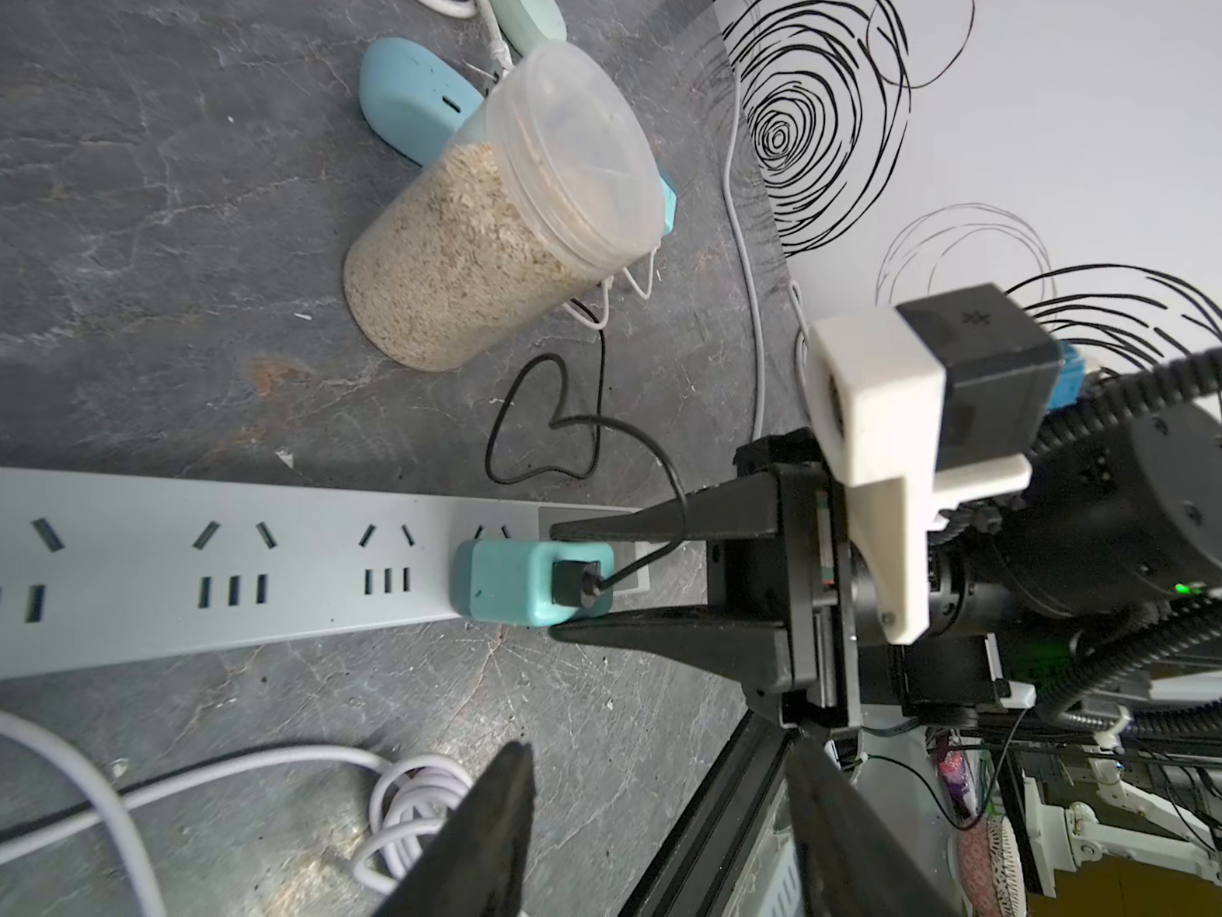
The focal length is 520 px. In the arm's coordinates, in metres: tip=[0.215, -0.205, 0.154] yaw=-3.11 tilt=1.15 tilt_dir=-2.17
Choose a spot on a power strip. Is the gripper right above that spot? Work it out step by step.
Power strip: pixel (158, 581)
Spot straight below the gripper: (314, 713)
Offset right in the picture ≈ -0.055 m
Offset up in the picture ≈ 0.033 m
Picture right, in the arm's axes = (cos(yaw), sin(yaw)) = (cos(-3.11), sin(-3.11)) = (-1.000, -0.032)
Picture up, in the arm's axes = (-sin(yaw), cos(yaw)) = (0.032, -1.000)
Move = offset right · picture right + offset up · picture up = -0.055 · (-1.000, -0.032) + 0.033 · (0.032, -1.000) = (0.056, -0.031) m
Goal = tip + move = (0.215, -0.205) + (0.056, -0.031) = (0.271, -0.236) m
Distance to move = √(0.056² + (-0.031)²) = 0.064 m
Lined up (within 0.02 m)? 0.064 ≥ 0.02, so no
